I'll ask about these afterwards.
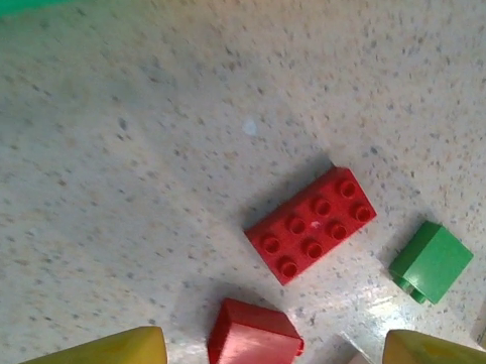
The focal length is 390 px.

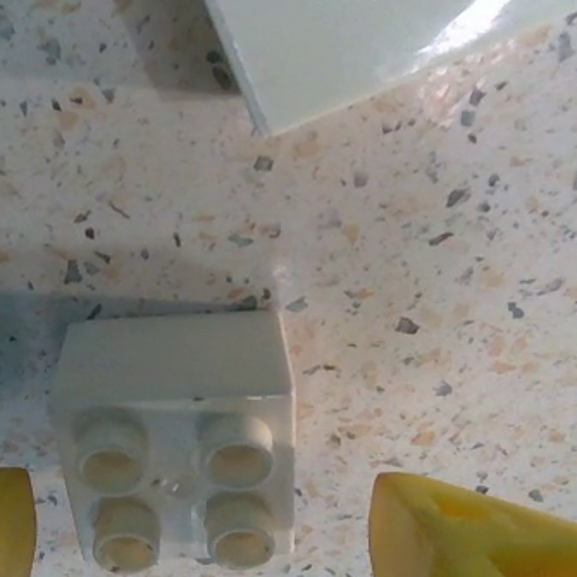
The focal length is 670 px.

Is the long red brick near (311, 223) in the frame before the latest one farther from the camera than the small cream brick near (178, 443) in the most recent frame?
Yep

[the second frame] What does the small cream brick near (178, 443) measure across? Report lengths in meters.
0.031

